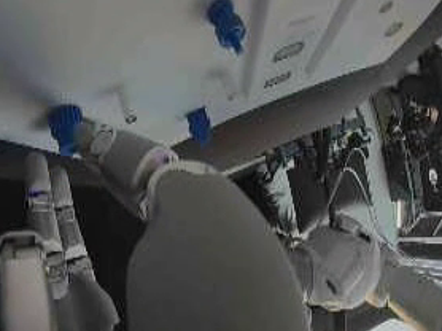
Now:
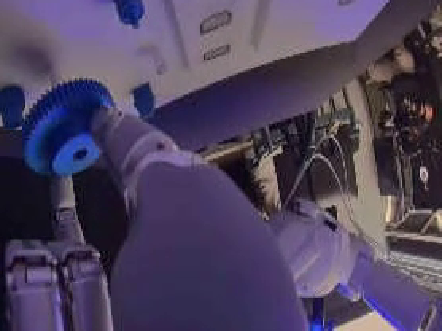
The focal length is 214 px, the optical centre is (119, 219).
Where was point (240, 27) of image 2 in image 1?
[305, 56]
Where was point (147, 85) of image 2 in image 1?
[202, 109]
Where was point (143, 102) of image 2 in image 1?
[199, 125]
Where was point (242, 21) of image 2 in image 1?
[308, 51]
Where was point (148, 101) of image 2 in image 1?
[204, 124]
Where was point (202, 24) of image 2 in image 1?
[279, 52]
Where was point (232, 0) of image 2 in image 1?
[309, 32]
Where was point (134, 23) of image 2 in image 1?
[236, 47]
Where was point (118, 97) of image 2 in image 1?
[173, 121]
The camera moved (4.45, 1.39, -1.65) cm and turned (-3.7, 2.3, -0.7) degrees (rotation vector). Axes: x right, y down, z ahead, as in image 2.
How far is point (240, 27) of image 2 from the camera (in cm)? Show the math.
Same point in image 1: (305, 56)
Lens distortion: too large to triangulate
Depth ≈ 12.3 cm
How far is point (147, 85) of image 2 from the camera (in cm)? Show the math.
Same point in image 1: (202, 109)
Lens distortion: too large to triangulate
Depth ≈ 19.1 cm
